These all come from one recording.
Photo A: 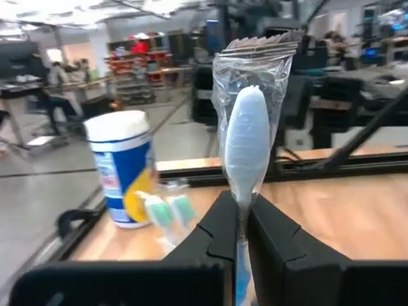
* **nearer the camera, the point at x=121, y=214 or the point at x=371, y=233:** point at x=371, y=233
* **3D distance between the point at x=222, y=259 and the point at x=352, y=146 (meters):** 0.642
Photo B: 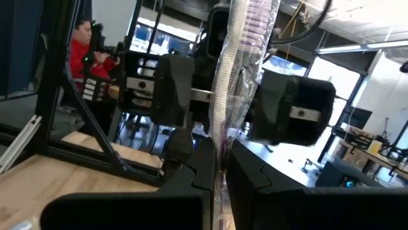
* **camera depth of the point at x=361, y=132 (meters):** 3.417
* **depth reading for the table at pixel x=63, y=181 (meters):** 0.494
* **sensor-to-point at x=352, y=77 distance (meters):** 4.498
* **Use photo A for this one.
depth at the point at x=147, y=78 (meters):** 4.662
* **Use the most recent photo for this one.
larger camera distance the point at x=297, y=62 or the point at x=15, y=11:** point at x=297, y=62
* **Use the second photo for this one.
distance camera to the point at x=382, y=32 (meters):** 3.848
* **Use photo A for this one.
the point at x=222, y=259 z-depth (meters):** 0.057
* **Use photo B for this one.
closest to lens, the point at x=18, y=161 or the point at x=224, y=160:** point at x=224, y=160
